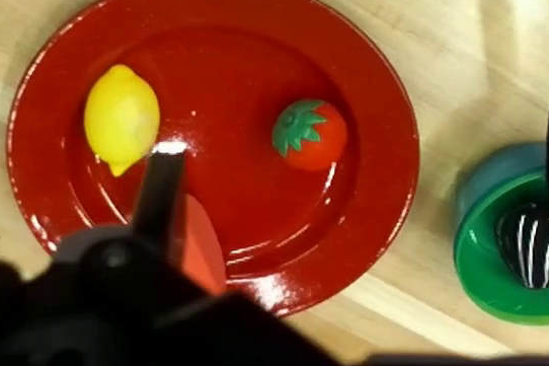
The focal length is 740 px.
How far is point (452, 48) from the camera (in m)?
0.452
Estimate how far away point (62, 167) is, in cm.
47.2
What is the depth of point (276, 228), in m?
0.511
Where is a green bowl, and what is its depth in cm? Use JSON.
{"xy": [507, 304], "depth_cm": 49.7}
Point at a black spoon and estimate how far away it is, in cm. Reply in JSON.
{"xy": [541, 238], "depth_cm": 47.0}
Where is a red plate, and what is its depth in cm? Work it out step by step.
Location: (234, 61)
Edge pixels: (22, 80), (415, 186)
Apparent size = √((415 − 22)² + (186 − 80)²) = 407 px
Actual size ≈ 25.1 cm
Depth = focal length × actual size / apparent size = 740 × 25.1 / 407 = 45.6 cm
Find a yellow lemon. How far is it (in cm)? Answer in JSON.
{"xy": [123, 120], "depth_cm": 43.5}
